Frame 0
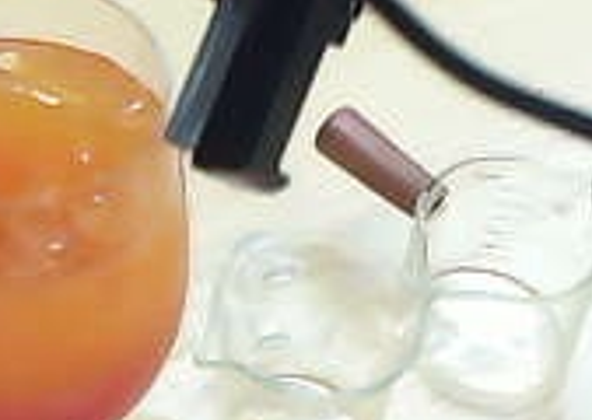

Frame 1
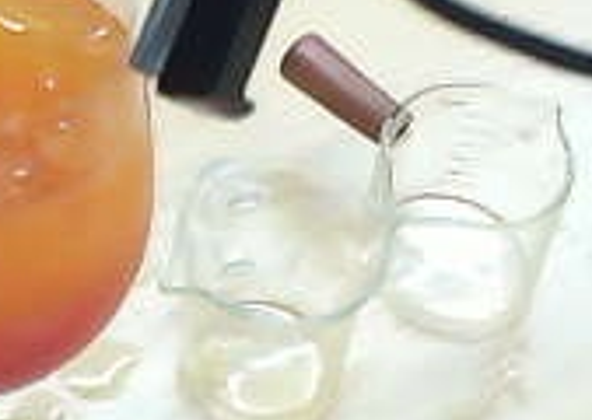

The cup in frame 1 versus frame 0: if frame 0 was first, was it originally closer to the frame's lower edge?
yes
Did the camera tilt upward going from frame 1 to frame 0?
yes
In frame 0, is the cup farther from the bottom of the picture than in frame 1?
no
